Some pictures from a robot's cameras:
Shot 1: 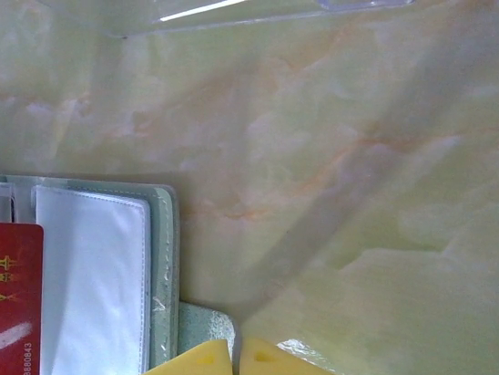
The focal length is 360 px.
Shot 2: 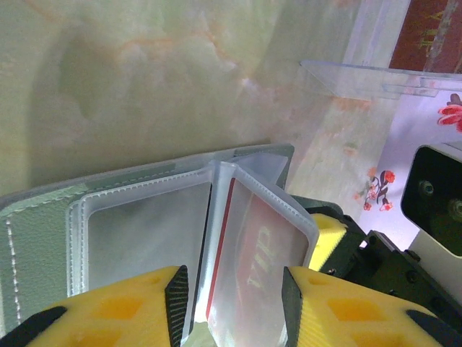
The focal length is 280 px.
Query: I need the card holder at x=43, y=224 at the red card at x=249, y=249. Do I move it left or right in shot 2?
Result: right
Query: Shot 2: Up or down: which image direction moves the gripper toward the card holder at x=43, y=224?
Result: up
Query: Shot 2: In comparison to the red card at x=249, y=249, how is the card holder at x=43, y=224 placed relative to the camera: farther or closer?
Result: closer
